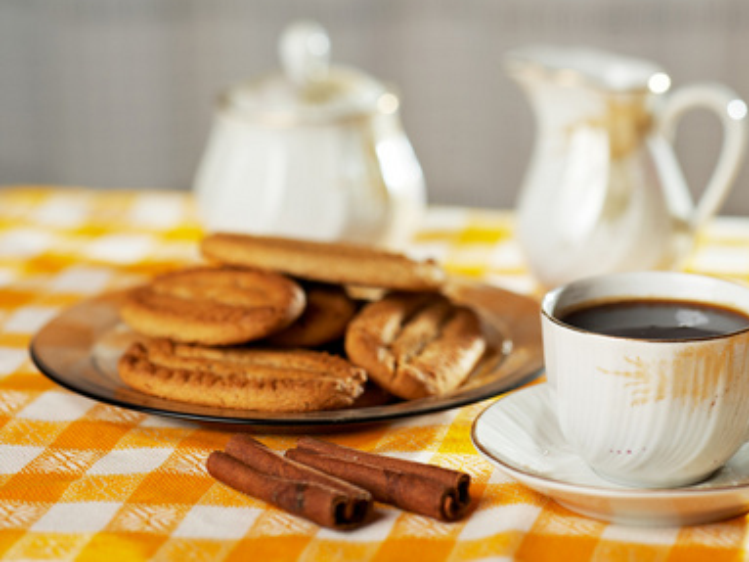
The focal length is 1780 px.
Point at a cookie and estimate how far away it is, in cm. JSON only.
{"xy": [241, 376], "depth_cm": 72.6}
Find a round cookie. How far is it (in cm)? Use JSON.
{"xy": [325, 261], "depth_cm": 78.7}
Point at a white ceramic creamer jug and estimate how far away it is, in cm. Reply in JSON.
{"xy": [613, 163], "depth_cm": 89.1}
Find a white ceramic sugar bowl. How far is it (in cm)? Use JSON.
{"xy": [311, 153], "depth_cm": 92.4}
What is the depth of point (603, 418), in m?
0.644
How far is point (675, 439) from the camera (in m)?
0.638
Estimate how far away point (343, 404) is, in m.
0.717
